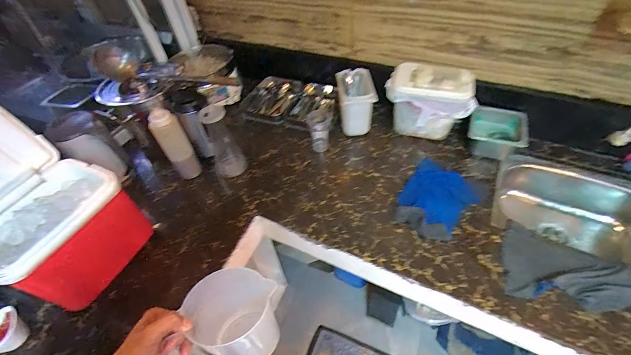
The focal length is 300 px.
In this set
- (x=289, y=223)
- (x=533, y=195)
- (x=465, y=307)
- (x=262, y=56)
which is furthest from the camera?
(x=262, y=56)

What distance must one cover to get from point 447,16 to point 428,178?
0.505 meters

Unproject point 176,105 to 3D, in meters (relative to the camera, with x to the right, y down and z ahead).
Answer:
(-0.435, -0.224, 0.927)

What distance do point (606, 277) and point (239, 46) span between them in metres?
1.504

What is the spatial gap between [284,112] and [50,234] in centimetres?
84.4

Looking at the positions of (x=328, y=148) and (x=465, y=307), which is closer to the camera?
(x=465, y=307)

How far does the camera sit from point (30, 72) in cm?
119.9

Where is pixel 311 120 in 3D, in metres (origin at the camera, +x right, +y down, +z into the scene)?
(-0.014, -0.201, 1.047)

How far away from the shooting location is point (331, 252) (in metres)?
0.858

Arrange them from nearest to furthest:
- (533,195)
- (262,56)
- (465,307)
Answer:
(465,307), (533,195), (262,56)

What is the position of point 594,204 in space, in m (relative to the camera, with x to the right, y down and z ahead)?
(0.907, 0.089, 0.967)

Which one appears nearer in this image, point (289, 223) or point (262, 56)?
point (289, 223)

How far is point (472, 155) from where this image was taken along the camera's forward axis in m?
1.031

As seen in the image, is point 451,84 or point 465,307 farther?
point 451,84

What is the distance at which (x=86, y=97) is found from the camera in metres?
1.018

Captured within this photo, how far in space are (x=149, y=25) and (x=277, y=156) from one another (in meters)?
0.859

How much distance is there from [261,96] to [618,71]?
1199mm

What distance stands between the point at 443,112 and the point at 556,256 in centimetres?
51.1

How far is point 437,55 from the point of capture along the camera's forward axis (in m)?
1.002

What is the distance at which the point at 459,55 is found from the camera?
0.975 m

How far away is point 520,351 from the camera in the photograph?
4.148 feet

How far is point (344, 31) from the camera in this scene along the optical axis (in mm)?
1103

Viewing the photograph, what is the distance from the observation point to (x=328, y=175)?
1.023 m
